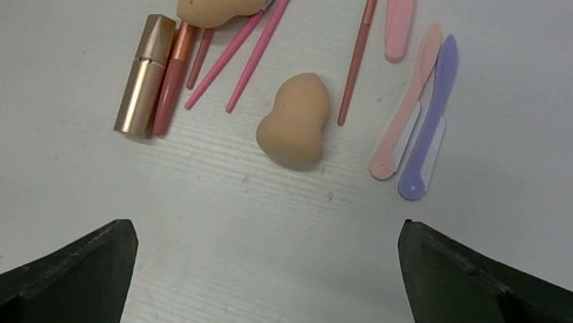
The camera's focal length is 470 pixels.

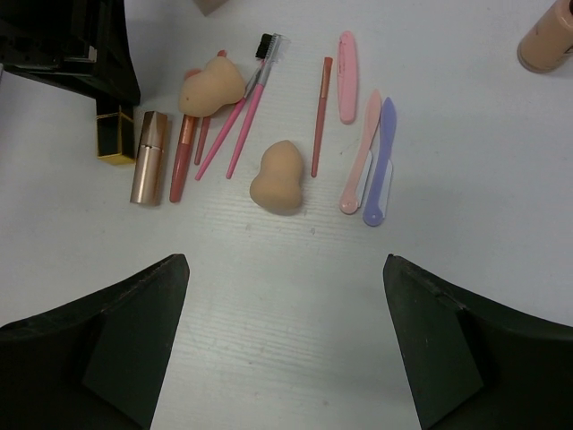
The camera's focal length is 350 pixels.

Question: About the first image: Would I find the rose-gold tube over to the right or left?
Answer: left

